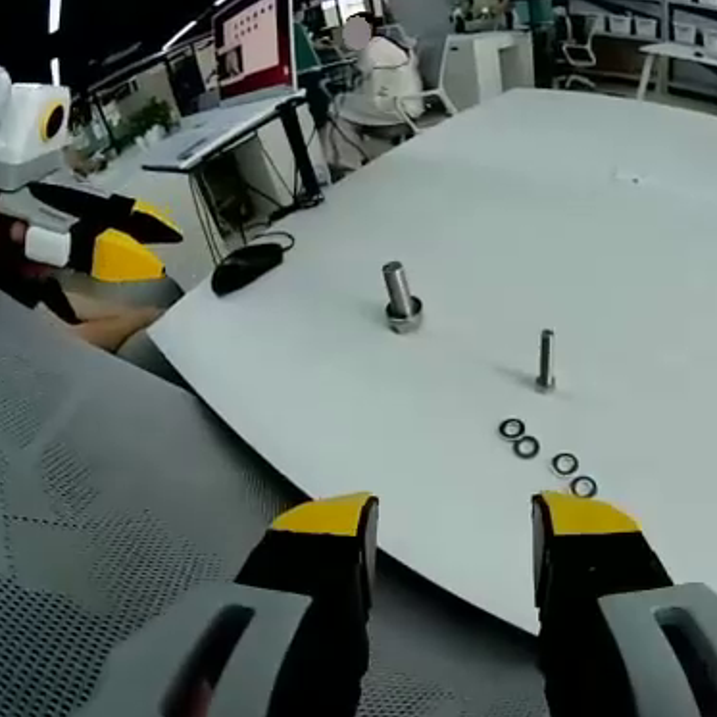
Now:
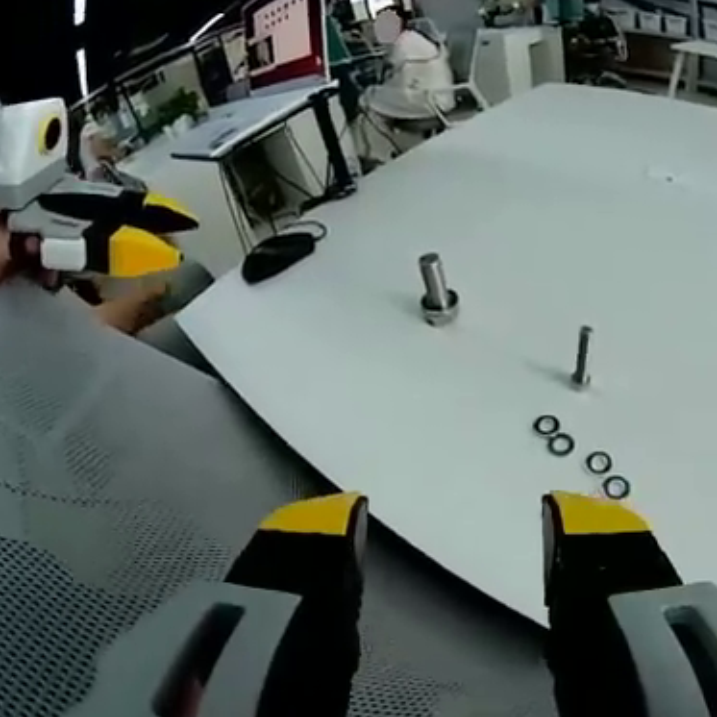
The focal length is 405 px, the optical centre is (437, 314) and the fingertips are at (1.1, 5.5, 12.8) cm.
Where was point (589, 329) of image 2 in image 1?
[550, 332]
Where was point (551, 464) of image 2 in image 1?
[518, 466]
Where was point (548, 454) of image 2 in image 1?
[514, 457]
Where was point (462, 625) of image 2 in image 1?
[442, 633]
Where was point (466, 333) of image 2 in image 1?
[432, 340]
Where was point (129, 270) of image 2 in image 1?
[111, 273]
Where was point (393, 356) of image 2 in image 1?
[358, 366]
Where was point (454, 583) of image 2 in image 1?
[432, 590]
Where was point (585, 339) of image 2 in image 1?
[546, 342]
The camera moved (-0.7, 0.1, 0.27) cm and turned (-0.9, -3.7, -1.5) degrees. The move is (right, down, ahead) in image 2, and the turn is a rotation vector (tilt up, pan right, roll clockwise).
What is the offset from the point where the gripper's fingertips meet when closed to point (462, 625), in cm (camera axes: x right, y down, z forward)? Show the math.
In image 1: (442, 633)
Lens distortion: too large to triangulate
Depth by eye ~ 19.3 cm
Right of the camera ~ 1.5 cm
Down from the camera ~ 19.1 cm
Offset = (right, down, depth) - fingertips = (1.5, 19.1, 19.3) - (1.1, 5.5, 12.8) = (0.4, 13.6, 6.5) cm
Between the fingers? no
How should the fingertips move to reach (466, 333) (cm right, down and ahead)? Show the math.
In image 1: (432, 340)
Lens distortion: small
With the camera's turn undone = (432, 340) rotated by (0.9, 3.7, 1.5) degrees = (458, 334)
Parallax in x = 458 - 466 = -8 px, too small to triangulate
Depth by eye ~ 37.2 cm
Right of the camera = (x - centre x) * depth / focal length = (466 - 437) * 37.2 / 405 = 2.7 cm
Down from the camera = (y - centre y) * depth / focal length = (333 - 314) * 37.2 / 405 = 1.7 cm
Offset = (right, down, depth) - fingertips = (2.7, 1.7, 37.2) - (1.1, 5.5, 12.8) = (1.6, -3.8, 24.4) cm
Between the fingers? no
